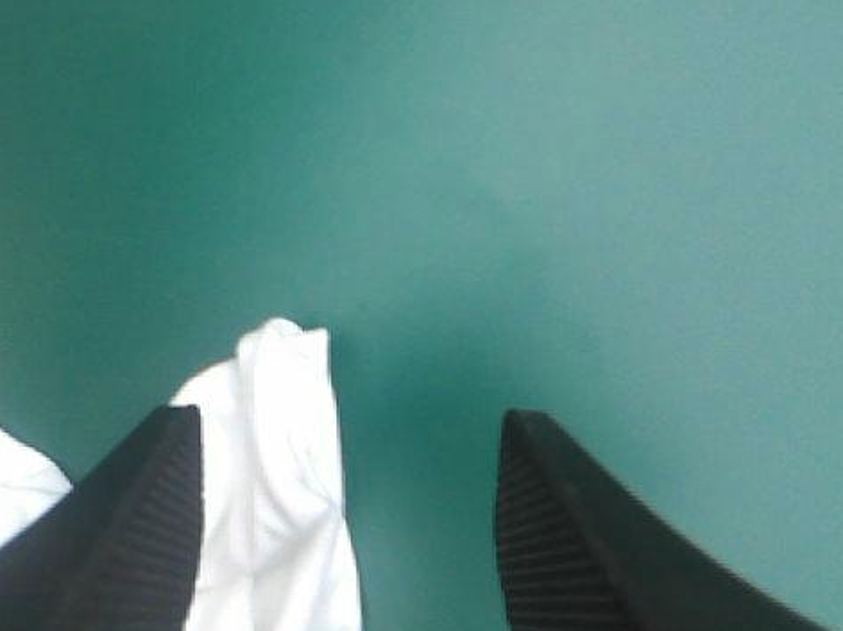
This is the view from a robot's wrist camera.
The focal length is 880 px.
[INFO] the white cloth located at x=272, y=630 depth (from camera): 8 in
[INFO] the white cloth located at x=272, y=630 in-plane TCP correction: left by 1 in; down by 3 in
